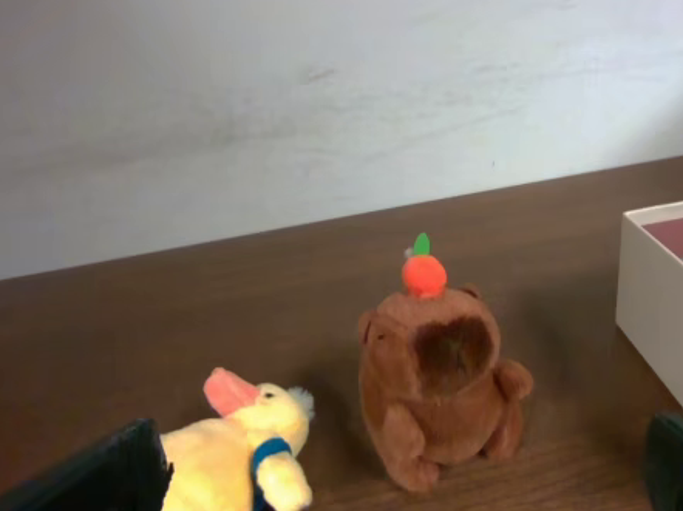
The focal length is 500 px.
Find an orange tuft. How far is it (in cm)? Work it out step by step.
Location: (424, 272)
Edges: (402, 276), (445, 276)
Size in the image = 445 - 402 = 43 px
Actual size: about 2.1 cm
Depth = focal length * actual size / size in the image = 500 * 2.1 / 43 = 24.4 cm
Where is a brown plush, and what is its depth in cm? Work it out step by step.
Location: (444, 392)
Edges: (363, 411), (497, 356)
Size in the image = sqrt((497 - 363)^2 + (411 - 356)^2) = 145 px
Actual size: about 7.8 cm
Depth = focal length * actual size / size in the image = 500 * 7.8 / 145 = 26.9 cm
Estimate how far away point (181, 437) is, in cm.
25.7
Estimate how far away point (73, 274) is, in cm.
60.7
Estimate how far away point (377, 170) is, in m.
0.60
